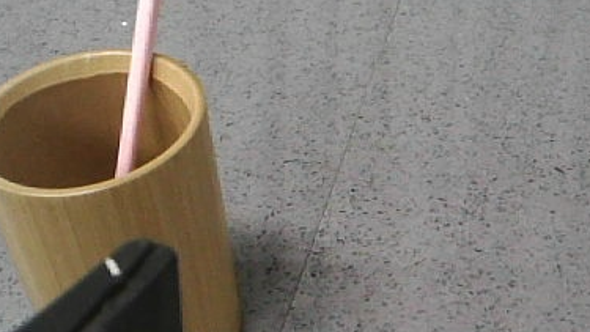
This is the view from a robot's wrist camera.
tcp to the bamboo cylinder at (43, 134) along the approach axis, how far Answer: 18.3 centimeters.
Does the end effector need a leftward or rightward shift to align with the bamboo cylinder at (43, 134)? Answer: Left.
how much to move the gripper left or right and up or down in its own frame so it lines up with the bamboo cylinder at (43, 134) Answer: 13.8 centimeters left / 5.9 centimeters down.
